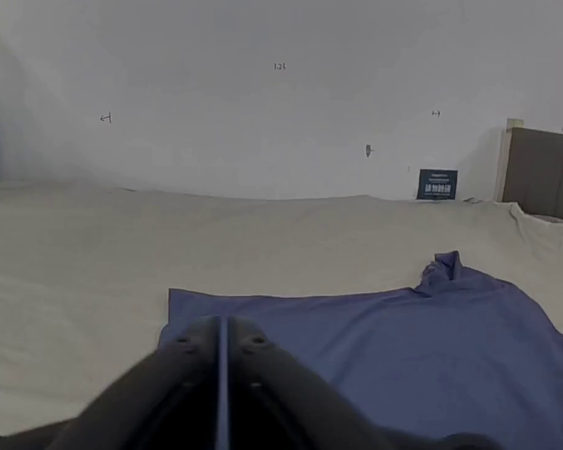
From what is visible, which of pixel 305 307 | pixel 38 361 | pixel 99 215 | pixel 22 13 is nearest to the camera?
pixel 38 361

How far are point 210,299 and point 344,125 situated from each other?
0.886 meters

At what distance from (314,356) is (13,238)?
683mm

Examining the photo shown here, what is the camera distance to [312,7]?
1.057 meters

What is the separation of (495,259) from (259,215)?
64.0cm

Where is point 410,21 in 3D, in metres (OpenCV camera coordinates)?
(0.507, -0.721, 1.094)

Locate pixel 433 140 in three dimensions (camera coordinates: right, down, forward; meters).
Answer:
(0.594, -0.302, 1.250)

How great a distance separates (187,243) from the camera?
2.499ft

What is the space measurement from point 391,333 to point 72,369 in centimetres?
44.1

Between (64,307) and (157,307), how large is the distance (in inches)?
5.94

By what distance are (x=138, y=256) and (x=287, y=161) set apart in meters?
0.709

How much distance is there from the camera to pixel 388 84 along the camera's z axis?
1170 millimetres

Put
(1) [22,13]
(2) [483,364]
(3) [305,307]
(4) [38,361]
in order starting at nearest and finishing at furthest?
(4) [38,361], (2) [483,364], (3) [305,307], (1) [22,13]

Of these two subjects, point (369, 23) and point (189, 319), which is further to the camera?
point (369, 23)

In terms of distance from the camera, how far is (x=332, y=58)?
1.126 m

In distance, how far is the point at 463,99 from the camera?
3.948 ft

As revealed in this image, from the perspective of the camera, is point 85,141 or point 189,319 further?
point 85,141

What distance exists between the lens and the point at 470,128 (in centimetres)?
124.3

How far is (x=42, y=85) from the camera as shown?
106.7cm

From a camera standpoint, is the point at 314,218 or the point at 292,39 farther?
the point at 292,39

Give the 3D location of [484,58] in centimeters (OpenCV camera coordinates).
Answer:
(84.4, -61.6, 115.2)

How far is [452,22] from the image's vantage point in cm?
110.1

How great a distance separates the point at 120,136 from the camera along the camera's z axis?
1.163 m
